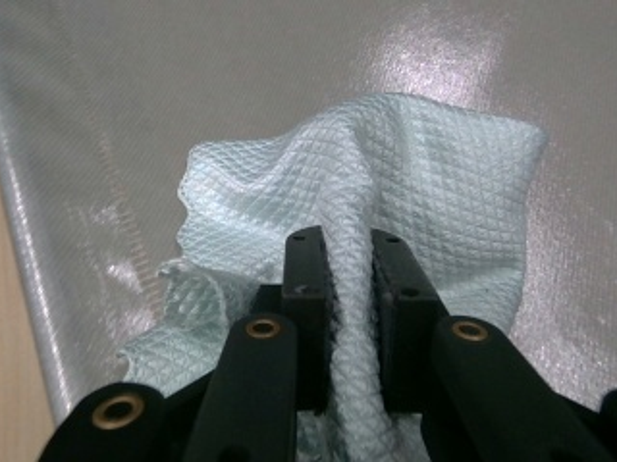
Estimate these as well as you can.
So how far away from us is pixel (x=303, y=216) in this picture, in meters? 0.150 m
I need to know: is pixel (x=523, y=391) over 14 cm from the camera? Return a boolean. false
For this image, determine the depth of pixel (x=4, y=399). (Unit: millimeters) 269 mm
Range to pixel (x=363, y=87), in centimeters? 37.8 cm
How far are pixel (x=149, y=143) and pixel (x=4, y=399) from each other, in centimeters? 21.0 cm
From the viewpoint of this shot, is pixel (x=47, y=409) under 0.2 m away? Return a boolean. false
